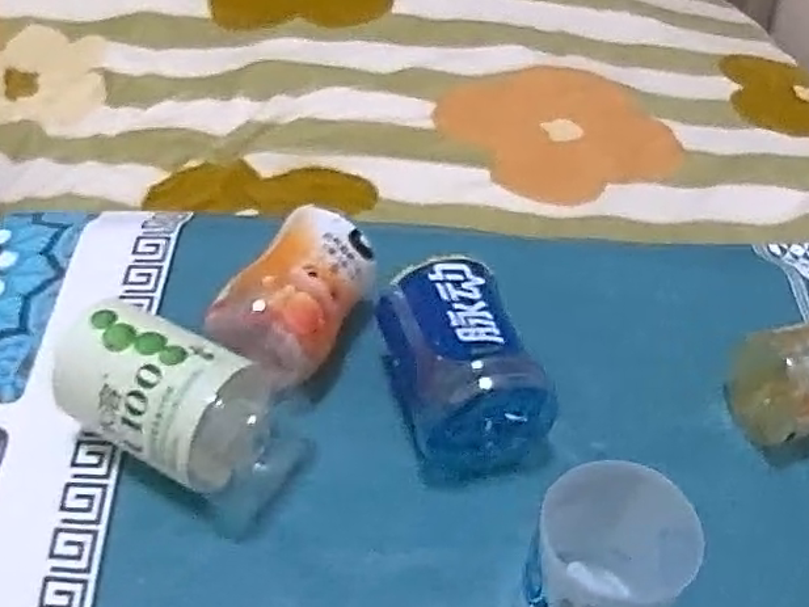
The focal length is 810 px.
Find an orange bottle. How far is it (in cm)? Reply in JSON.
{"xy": [289, 291], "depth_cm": 36.4}
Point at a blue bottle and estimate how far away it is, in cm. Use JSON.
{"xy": [464, 376], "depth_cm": 33.9}
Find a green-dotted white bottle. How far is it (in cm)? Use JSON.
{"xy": [164, 403], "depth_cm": 32.0}
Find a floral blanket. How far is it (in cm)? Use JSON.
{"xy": [550, 127], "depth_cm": 88.6}
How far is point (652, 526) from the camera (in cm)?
29.9
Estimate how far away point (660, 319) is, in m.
0.455
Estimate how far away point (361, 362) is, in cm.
41.5
